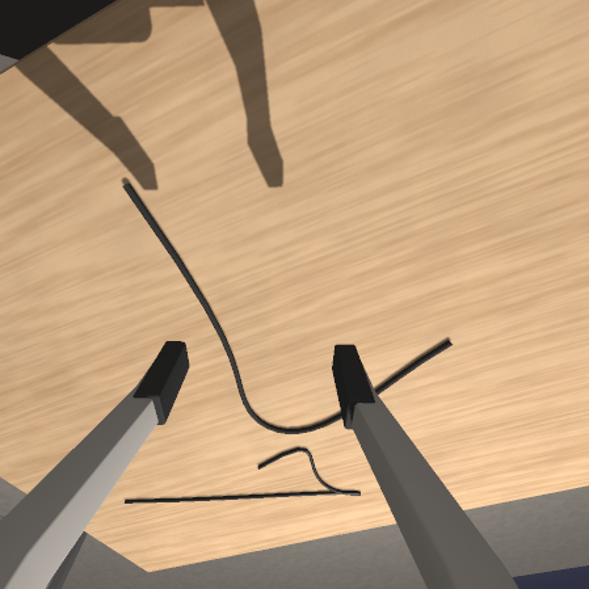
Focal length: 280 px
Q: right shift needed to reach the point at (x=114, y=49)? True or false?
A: False
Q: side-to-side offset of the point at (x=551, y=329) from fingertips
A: Right 250 mm
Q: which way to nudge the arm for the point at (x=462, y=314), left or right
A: Right
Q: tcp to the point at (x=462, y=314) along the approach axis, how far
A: Roughly 102 mm
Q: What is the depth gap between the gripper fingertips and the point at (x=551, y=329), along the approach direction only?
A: Roughly 105 mm
